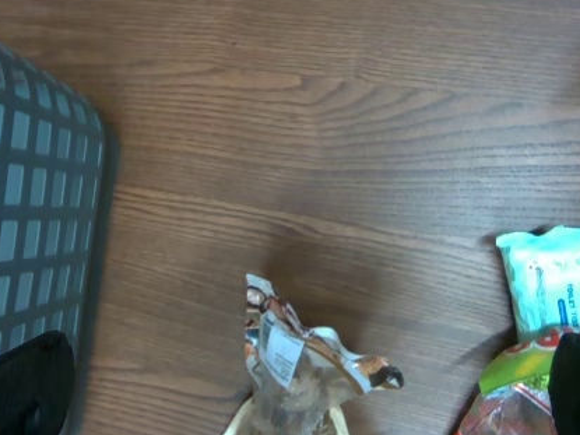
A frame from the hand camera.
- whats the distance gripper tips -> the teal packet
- 29.4 centimeters
